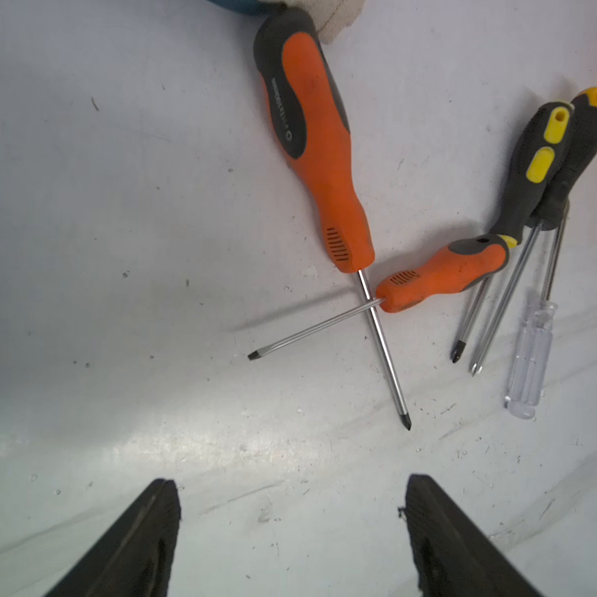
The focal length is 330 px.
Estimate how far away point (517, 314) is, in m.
0.228
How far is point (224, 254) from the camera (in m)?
0.148
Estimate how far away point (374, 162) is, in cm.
17.3
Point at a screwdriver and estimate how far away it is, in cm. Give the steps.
Pixel: (307, 113)
Endpoints: (291, 166), (350, 146)
Size in the image = √((350 − 291)² + (166 − 146)²) = 62 px
True size ≈ 2.5 cm
Depth = focal length × true size ÷ size in the image = 330 × 2.5 ÷ 62 = 13.3 cm
